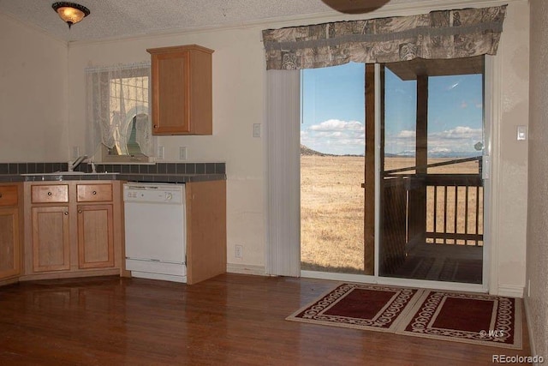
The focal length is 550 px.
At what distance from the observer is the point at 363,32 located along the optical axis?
4.45 meters

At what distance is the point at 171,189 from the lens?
4602 millimetres

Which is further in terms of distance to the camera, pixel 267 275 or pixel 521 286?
pixel 267 275

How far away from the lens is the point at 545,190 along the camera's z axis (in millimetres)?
2426

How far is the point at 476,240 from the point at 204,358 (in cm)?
246

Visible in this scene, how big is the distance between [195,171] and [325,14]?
1.87 meters

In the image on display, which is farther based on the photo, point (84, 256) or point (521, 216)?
point (84, 256)

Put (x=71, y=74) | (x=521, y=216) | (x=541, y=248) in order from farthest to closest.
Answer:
(x=71, y=74), (x=521, y=216), (x=541, y=248)

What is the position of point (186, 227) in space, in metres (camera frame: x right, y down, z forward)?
(-0.74, 0.37, 4.58)

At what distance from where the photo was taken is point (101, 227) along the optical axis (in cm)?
491

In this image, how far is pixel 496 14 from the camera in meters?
4.03

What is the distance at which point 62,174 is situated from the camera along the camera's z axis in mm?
4848

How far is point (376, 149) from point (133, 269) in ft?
7.75

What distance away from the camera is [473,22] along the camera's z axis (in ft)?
13.4

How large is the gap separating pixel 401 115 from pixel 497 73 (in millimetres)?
790

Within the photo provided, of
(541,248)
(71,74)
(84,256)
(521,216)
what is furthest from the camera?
(71,74)

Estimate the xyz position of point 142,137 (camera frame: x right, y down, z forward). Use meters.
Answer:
(-1.32, -0.46, 5.48)

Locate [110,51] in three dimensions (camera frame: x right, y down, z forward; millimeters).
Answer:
(-1667, -1348, 5582)

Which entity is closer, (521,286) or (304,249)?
(521,286)

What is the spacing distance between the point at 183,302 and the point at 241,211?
1.26 metres

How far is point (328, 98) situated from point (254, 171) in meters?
0.94

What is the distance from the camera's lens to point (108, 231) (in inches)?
194

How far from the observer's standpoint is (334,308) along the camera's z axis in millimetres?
3854
